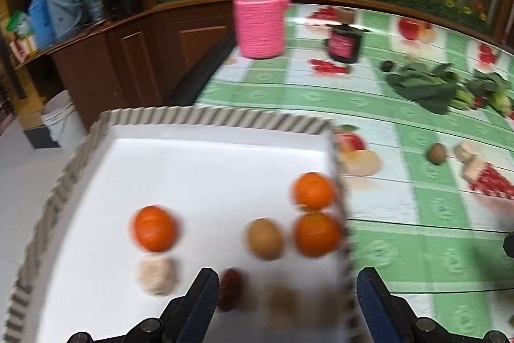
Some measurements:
How wide does the hand have to open to take the brown kiwi at pixel (x=264, y=238)?
0.9in.

For this image, determine the depth of the pink jar at pixel (x=261, y=8).
11.9in.

Order the white tray at pixel (x=198, y=162) and the brown kiwi at pixel (x=264, y=238) by distance to the camera: which is closest?
The brown kiwi.

Out of the dark red fruit at pixel (x=232, y=289) and the green checked tablecloth at pixel (x=429, y=244), which one is the farther away?
The green checked tablecloth.

Find the distance between the lone kiwi at pixel (x=436, y=153) and the camera.
9.3in.

Estimate how far the pink jar at pixel (x=261, y=8) lies from the brown kiwi at pixel (x=264, y=238) in the physical scene.
13.1in.

